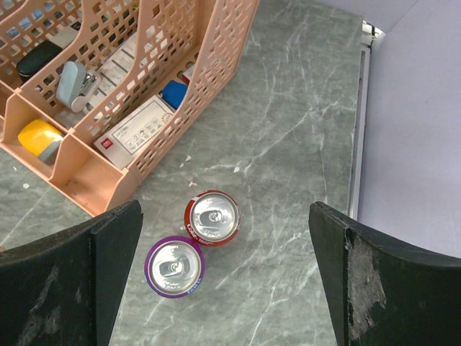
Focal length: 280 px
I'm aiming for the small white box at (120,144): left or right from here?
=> left
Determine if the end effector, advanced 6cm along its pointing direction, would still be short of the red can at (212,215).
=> Yes
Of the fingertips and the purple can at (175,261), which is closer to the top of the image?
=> The fingertips
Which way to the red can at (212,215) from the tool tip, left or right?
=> left
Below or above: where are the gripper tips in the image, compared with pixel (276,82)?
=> Below
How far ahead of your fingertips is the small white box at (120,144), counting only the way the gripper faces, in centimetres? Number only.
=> 19.1
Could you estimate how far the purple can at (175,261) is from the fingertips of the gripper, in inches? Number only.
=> 6.8
